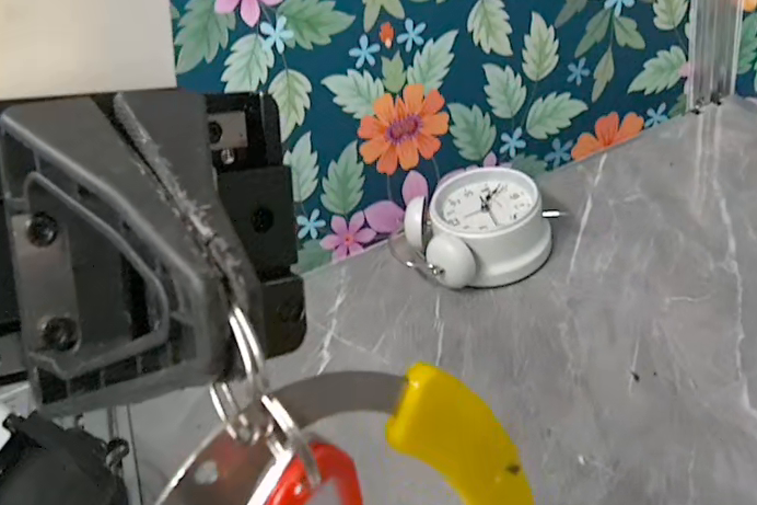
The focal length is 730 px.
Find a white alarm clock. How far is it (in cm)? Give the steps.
Position in the image: (475, 226)
Edge pixels: (462, 170), (491, 286)
Apparent span = √((491 − 462)² + (286 − 170)²) = 120 px
True span ≈ 11.8 cm
Distance = focal length × true span ÷ apparent span = 730 × 11.8 ÷ 120 = 71.8 cm
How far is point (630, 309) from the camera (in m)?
0.61
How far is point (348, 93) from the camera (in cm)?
76.0
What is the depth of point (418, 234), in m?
0.71
